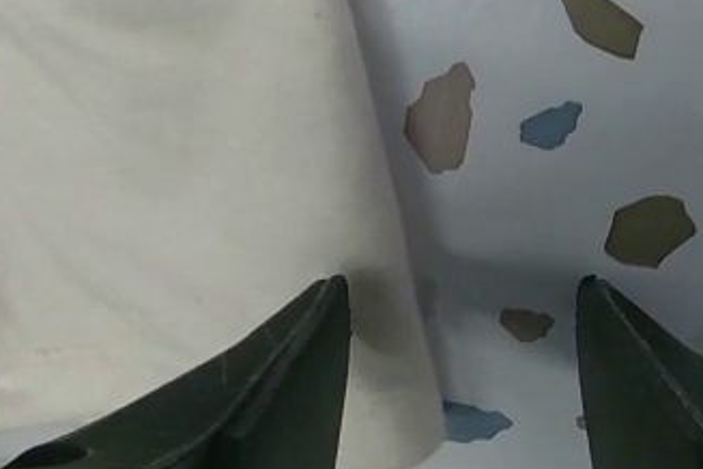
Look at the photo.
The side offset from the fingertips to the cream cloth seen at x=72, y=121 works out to 3 inches to the left.
